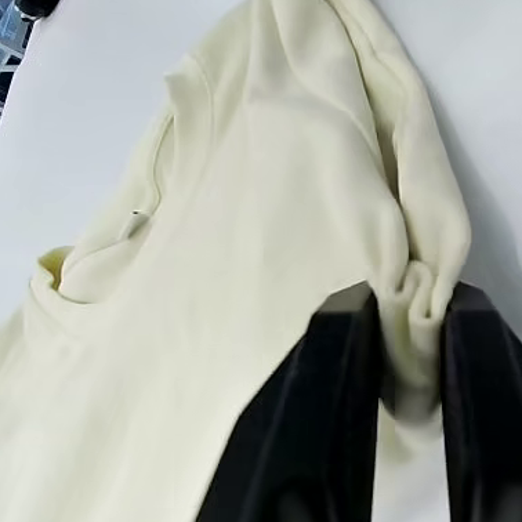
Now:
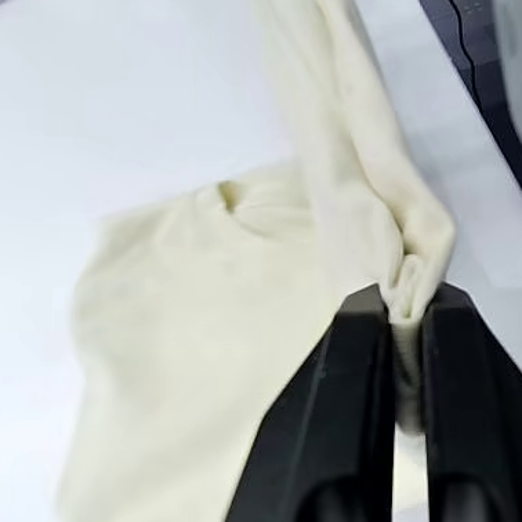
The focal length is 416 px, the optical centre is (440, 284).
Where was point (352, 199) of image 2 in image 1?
moved
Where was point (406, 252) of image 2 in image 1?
moved
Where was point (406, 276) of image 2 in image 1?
moved
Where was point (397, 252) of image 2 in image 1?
moved
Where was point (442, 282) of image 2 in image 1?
on the gripper
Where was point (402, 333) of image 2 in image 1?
moved
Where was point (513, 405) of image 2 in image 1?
on the gripper
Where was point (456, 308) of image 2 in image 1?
on the gripper
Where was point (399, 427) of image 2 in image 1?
on the gripper
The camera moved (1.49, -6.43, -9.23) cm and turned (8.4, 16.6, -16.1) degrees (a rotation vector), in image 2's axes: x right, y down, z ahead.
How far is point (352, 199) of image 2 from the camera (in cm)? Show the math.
Same point in image 1: it moved, so can't triangulate
Estimated depth ≈ 10.0 cm
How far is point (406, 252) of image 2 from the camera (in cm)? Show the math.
Same point in image 1: it moved, so can't triangulate
Estimated depth ≈ 8.9 cm
